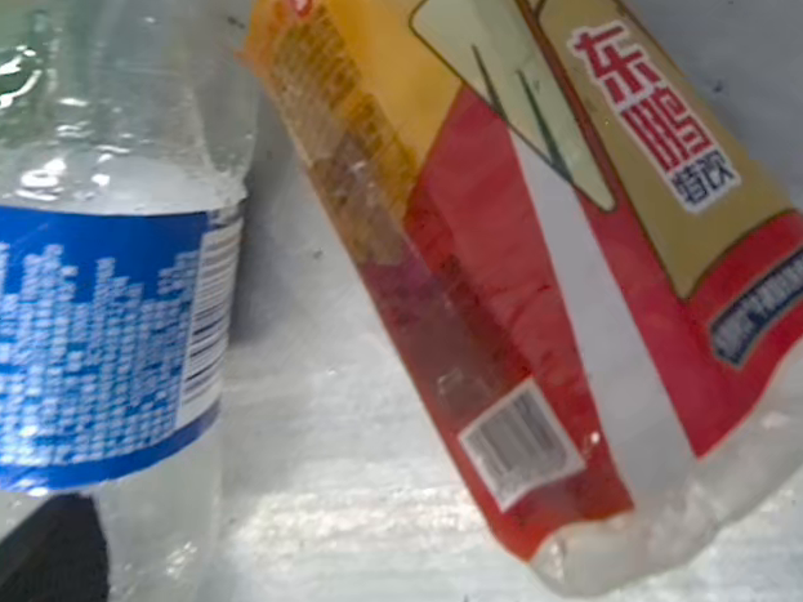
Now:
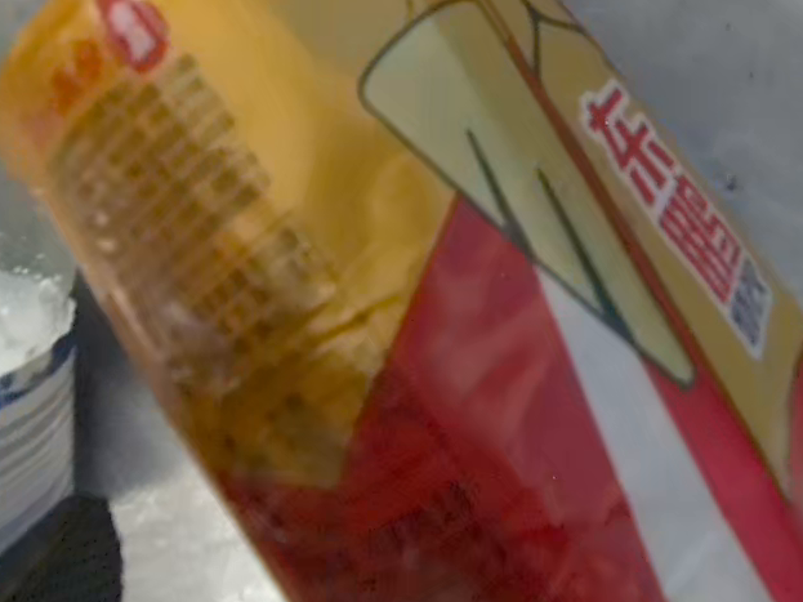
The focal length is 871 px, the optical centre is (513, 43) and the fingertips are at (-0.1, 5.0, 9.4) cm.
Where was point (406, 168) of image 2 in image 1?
[433, 68]
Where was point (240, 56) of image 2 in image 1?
[346, 3]
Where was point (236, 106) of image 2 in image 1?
[344, 33]
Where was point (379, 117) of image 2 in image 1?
[420, 38]
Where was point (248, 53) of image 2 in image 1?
[349, 1]
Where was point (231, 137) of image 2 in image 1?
[342, 51]
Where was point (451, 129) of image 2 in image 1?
[463, 45]
